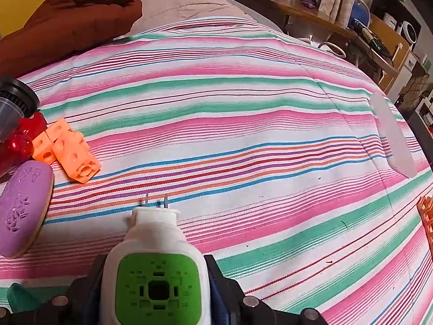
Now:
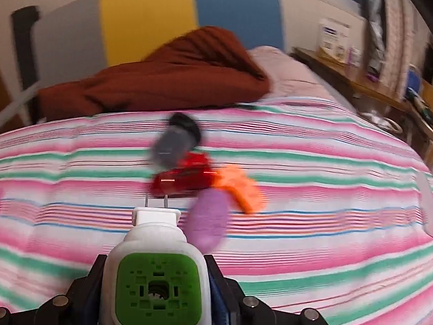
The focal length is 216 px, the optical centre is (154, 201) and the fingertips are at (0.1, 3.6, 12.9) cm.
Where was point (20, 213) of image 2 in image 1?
out of view
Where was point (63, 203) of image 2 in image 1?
out of view
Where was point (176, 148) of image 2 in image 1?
out of view
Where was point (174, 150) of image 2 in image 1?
out of view
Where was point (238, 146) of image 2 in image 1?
[93, 90]
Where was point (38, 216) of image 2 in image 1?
out of view
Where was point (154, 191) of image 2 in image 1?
out of view
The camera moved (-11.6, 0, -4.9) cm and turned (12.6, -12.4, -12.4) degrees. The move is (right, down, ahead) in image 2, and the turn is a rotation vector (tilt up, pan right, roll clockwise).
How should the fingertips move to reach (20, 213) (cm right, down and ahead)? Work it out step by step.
Same point in image 1: out of view, so can't triangulate
Depth by eye ≈ 25.5 cm
Right of the camera ≈ -18.4 cm
Down from the camera ≈ 1.5 cm
Offset = (right, down, depth) − fingertips = (-18.4, 1.5, 25.5) − (0.1, 3.6, 12.9) = (-18.5, -2.1, 12.6) cm
Is that point where the fingertips would close? no
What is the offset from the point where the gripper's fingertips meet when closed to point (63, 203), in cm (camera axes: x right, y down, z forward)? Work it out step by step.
Same point in image 1: out of view, so can't triangulate
Depth by eye ≈ 25.1 cm
Right of the camera ≈ -11.4 cm
Down from the camera ≈ 0.2 cm
Offset = (right, down, depth) − fingertips = (-11.4, 0.2, 25.1) − (0.1, 3.6, 12.9) = (-11.5, -3.4, 12.2) cm
Is that point where the fingertips would close? no
